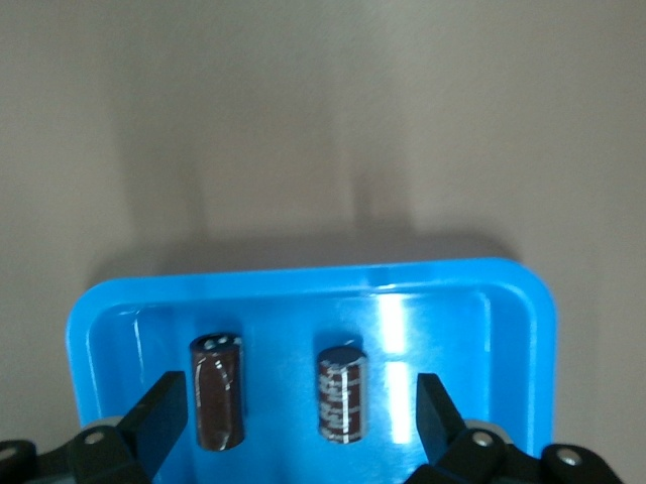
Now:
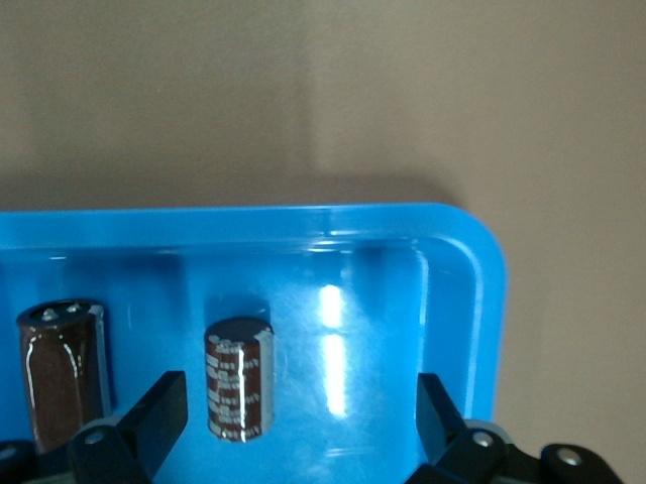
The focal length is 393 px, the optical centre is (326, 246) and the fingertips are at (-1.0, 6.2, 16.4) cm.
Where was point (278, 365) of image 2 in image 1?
[370, 384]
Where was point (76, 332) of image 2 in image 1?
[227, 358]
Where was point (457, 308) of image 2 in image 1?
[516, 339]
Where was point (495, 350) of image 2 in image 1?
[550, 374]
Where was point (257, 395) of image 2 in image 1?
[358, 407]
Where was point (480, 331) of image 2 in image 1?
[537, 358]
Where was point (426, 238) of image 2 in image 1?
[486, 285]
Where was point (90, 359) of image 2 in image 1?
[236, 378]
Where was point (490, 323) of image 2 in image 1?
[544, 351]
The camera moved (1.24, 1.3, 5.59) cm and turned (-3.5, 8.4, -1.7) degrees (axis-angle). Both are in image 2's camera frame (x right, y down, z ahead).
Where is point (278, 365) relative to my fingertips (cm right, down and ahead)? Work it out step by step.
Match in image 1: (370, 384)
Lens distortion: small
Without the rotation = (370, 384) rotated by (3.5, -8.4, 1.7) degrees = (308, 357)
Parallax in x = 308 − 278 = 30 px
Pixels from centre = 308 − 326 = -18 px
Depth = (focal length × move right − pixels from centre × move ahead) ÷ parallax = (393 × 1.24 − (-18) × 5.59) ÷ 30 = (487.32 − (-100.62)) ÷ 30 = 587.94 ÷ 30 = 19.6 cm
Right of the camera = (x − centre x) × depth ÷ focal length = (278 − 326) × 19.6 ÷ 393 = -2.4 cm
Down from the camera = (y − centre y) × depth ÷ focal length = (365 − 246) × 19.6 ÷ 393 = 5.9 cm
Offset = (right, down, depth) − fingertips = (-2.4, 5.9, 19.6) − (-1.0, 6.2, 16.4) = (-1.4, -0.3, 3.2) cm
Would closing now pinch that exact spot? no
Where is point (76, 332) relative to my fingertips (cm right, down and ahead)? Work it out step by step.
Match in image 1: (227, 358)
Lens distortion: small
Without the rotation = (227, 358) rotated by (3.5, -8.4, 1.7) degrees = (162, 333)
Parallax in x = 162 − 76 = 86 px
Pixels from centre = 162 − 326 = -164 px
Depth = (focal length × move right − pixels from centre × move ahead) ÷ parallax = (393 × 1.24 − (-164) × 5.59) ÷ 86 = (487.32 − (-916.76)) ÷ 86 = 1404.08 ÷ 86 = 16.3 cm
Right of the camera = (x − centre x) × depth ÷ focal length = (76 − 326) × 16.3 ÷ 393 = -10.4 cm
Down from the camera = (y − centre y) × depth ÷ focal length = (332 − 246) × 16.3 ÷ 393 = 3.6 cm
Offset = (right, down, depth) − fingertips = (-10.4, 3.6, 16.3) − (-1.0, 6.2, 16.4) = (-9.4, -2.6, -0.1) cm
Would closing now pinch that exact spot? no
